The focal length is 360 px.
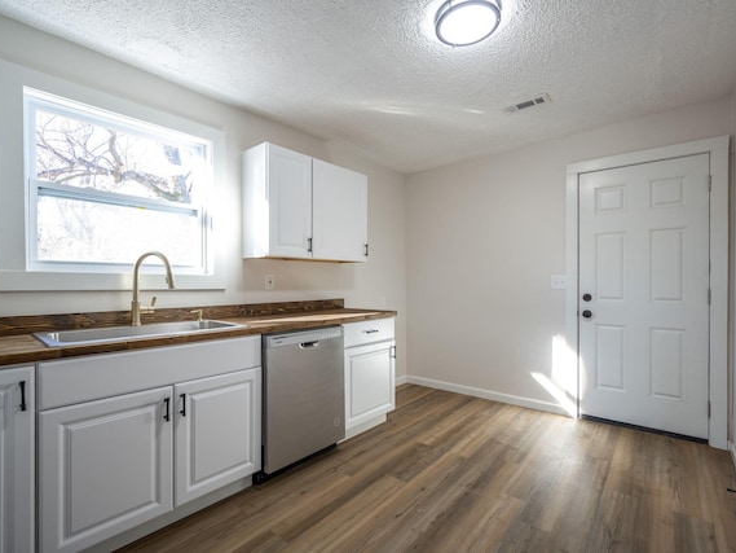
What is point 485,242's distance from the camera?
3.50m

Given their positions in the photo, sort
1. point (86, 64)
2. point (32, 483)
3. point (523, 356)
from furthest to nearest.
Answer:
point (523, 356), point (86, 64), point (32, 483)

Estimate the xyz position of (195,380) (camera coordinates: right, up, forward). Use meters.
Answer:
(-0.83, -0.50, 1.76)

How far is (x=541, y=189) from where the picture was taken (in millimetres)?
3150

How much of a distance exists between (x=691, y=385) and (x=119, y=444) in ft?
11.3

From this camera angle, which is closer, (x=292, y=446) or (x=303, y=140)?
(x=292, y=446)

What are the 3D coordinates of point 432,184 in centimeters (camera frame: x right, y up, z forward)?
(71, 100, 390)

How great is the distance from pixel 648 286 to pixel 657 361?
1.83ft

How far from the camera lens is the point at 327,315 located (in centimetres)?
258

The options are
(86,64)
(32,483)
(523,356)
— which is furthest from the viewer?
(523,356)

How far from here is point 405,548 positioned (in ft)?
5.10

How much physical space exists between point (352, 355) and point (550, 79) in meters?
2.18

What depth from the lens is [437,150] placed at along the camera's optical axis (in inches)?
134

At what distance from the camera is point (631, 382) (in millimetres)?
2718

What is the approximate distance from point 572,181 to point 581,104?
68cm

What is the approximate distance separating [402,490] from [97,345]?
165cm

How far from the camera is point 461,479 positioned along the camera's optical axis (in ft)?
6.84

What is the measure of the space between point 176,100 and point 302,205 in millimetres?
998

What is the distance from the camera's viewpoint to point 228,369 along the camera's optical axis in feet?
6.16

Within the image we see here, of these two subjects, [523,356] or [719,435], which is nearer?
[719,435]

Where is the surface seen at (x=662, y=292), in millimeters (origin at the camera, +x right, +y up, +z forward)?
(2167, -114, 2590)

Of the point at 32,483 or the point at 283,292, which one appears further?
the point at 283,292

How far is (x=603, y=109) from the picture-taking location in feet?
8.36
